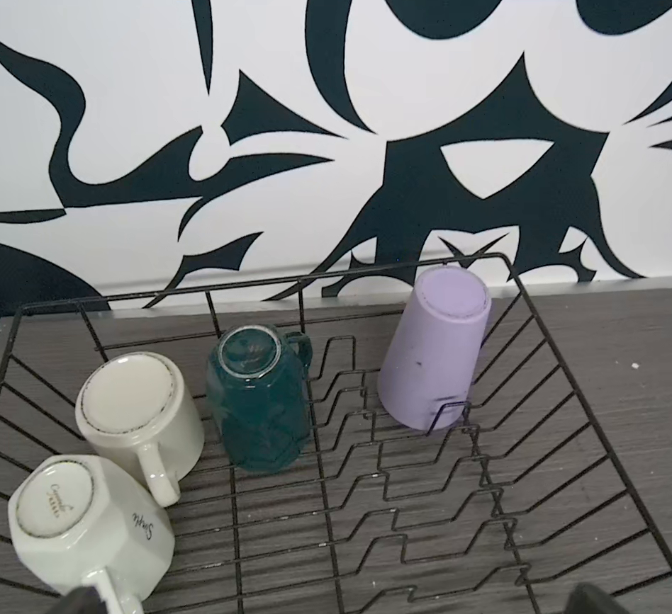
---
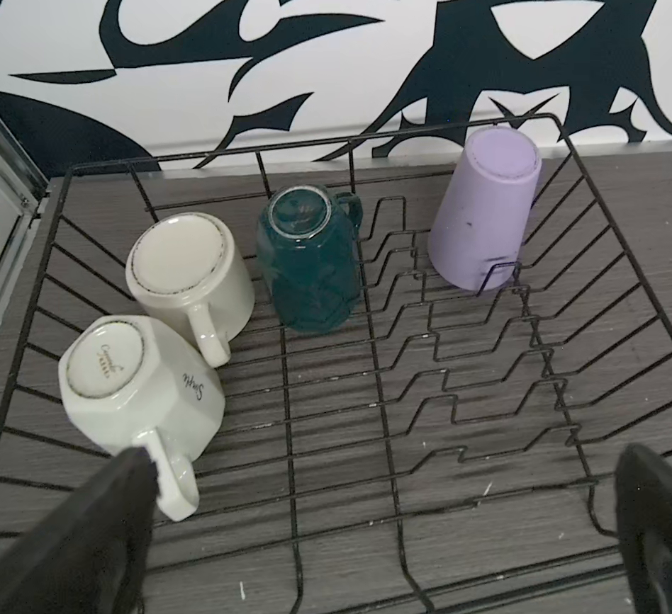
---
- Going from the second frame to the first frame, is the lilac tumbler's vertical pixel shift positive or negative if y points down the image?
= positive
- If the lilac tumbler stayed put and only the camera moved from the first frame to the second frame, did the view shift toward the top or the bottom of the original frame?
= the bottom
